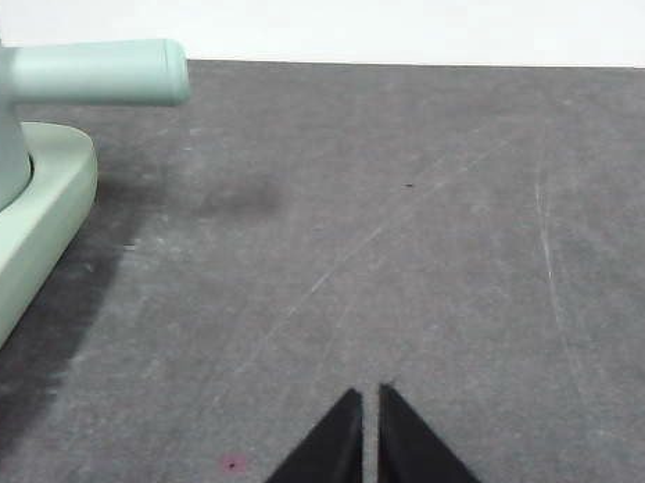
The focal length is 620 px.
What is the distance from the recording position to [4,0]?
0.673 metres

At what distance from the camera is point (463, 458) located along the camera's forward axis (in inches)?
9.76

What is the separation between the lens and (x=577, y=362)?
0.293m

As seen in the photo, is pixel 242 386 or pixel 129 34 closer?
pixel 242 386

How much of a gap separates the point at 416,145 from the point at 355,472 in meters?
0.430

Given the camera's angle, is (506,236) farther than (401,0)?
No

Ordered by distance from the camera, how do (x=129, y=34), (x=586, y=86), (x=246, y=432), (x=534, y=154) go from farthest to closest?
(x=129, y=34), (x=586, y=86), (x=534, y=154), (x=246, y=432)

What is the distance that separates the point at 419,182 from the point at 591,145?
0.169 meters

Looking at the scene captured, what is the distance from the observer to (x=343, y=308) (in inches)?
13.01

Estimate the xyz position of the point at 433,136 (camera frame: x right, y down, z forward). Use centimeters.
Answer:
(9.4, -8.8, 52.4)

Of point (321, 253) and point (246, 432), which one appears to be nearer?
point (246, 432)

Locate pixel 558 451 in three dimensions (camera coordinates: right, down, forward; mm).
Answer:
(97, 87, 250)

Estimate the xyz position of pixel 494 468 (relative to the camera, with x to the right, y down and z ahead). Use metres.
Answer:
(0.068, 0.091, 0.243)

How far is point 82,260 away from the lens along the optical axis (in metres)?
0.368

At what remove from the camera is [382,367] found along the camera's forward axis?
29.2 centimetres

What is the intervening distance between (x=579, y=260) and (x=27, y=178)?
12.10 inches

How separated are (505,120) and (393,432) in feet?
1.650

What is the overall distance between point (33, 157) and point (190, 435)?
0.183m

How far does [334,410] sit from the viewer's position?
0.360 feet

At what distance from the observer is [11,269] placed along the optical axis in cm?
27.6

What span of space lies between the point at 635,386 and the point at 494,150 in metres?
0.264

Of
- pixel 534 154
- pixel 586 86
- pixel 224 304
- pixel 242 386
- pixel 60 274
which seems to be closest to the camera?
pixel 242 386

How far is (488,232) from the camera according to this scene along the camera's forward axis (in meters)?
0.395
